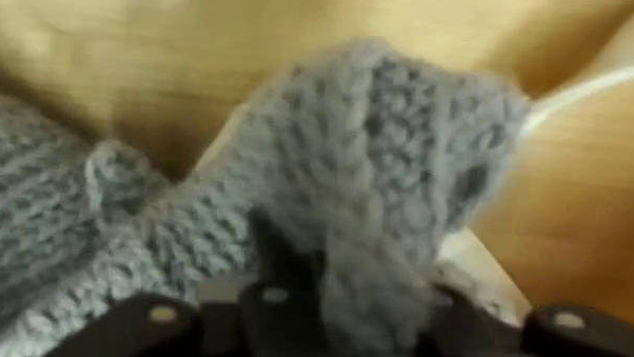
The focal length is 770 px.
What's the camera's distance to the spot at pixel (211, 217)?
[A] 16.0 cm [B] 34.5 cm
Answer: A
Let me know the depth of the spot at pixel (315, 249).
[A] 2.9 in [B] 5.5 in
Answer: B
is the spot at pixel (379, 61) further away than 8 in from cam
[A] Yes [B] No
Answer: B
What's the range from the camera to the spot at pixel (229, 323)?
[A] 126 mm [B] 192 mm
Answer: A
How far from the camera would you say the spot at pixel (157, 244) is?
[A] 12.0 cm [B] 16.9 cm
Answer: B
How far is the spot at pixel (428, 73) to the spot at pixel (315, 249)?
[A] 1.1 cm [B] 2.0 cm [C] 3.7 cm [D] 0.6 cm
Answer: C
